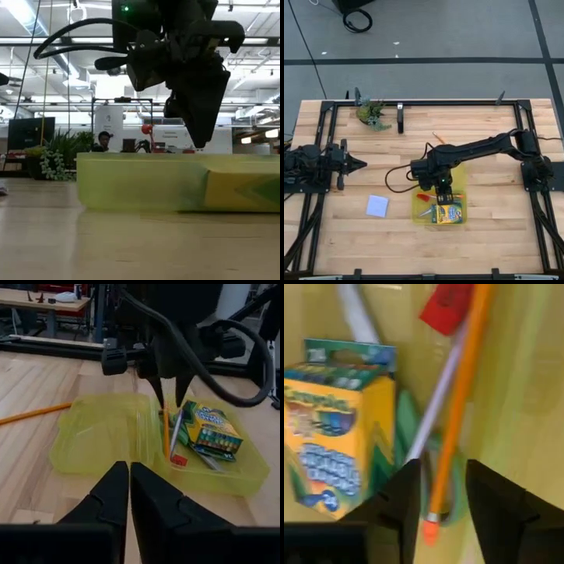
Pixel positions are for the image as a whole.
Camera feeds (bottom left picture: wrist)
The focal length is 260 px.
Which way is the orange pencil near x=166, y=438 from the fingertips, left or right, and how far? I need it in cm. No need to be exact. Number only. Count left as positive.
-8
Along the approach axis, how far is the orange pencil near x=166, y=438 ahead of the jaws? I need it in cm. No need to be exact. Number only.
28
